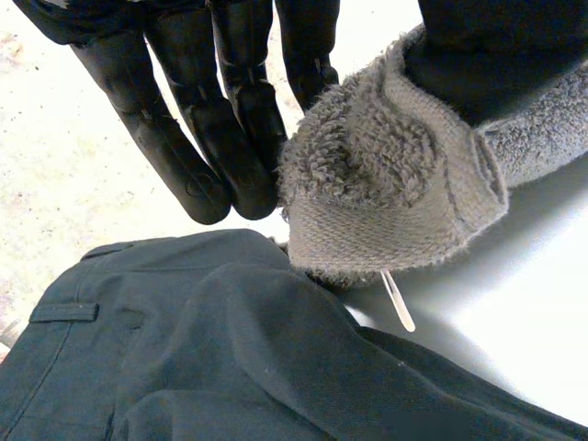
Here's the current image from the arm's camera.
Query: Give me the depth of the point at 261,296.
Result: Around 183 mm.
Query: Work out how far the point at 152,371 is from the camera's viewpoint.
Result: I'd say 196 mm.
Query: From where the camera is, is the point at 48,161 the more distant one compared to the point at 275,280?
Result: Yep.
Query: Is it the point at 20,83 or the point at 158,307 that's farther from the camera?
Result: Probably the point at 20,83.
